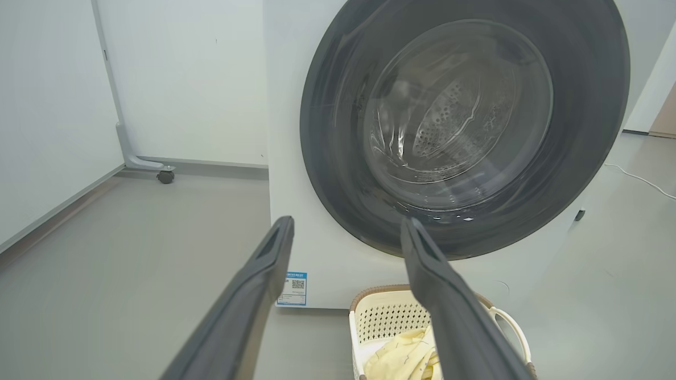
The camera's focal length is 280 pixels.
**For this image, is the camera closer to point [545, 297] or not, when compared with the basket located at [380, 320]?**
No

**For this image, is the camera closer to the door located at [336, 128] or not, when compared with point [94, 314]?**
Yes

**For this image, is the camera closer to point [211, 153] or not, when compared with point [312, 301]?**
No

**For this image, is the camera closer to point [169, 152] or not, when compared with point [461, 180]?**
No

